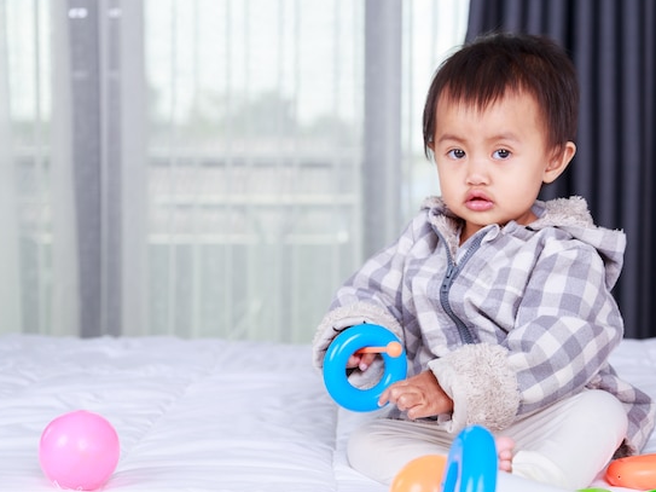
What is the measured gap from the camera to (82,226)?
2805 mm

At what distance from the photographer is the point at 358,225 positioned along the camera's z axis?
9.04 feet

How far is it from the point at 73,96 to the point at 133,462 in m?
1.91

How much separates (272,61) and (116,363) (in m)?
1.30

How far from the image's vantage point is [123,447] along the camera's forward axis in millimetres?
1150

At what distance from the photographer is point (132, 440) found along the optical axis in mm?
1184

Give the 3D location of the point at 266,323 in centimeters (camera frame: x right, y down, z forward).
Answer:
(-19, 24, 281)

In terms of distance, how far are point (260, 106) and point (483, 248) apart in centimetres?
157

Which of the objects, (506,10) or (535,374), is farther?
(506,10)

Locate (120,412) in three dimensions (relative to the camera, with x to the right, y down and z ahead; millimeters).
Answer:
(-303, 243, 1310)

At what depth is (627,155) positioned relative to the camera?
2607mm

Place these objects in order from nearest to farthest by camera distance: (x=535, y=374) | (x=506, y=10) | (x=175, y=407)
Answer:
(x=535, y=374) → (x=175, y=407) → (x=506, y=10)

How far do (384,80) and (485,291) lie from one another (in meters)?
1.58

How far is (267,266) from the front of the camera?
109 inches

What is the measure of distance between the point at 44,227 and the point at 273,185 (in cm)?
74

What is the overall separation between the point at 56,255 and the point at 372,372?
71.3 inches

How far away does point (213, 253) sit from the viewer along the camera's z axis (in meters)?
2.79

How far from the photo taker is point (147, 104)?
275 cm

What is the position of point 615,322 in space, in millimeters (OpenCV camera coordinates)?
(378, 100, 1174)

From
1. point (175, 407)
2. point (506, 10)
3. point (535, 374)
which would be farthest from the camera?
point (506, 10)

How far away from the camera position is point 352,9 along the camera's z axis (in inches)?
106

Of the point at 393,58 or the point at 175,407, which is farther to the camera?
the point at 393,58
